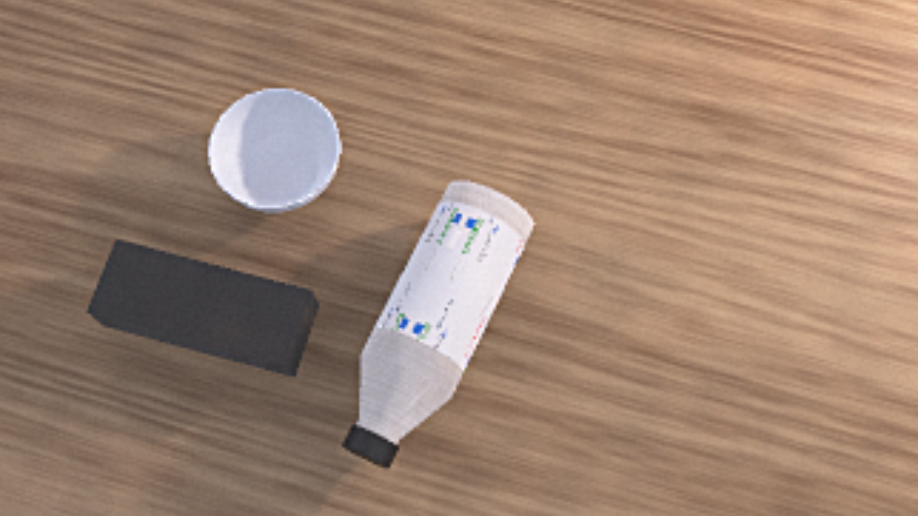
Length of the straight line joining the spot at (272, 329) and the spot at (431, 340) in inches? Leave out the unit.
4
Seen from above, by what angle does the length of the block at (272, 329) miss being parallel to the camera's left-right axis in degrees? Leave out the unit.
15
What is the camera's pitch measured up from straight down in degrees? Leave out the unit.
19
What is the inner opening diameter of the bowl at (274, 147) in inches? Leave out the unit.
3
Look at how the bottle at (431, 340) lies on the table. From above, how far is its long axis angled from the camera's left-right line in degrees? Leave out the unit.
65
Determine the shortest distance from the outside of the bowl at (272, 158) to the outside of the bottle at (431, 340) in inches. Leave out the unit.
3
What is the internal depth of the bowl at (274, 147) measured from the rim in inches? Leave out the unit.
1
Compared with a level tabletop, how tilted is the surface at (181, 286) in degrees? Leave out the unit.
0
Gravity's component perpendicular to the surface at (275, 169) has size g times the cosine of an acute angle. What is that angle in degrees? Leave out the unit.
0
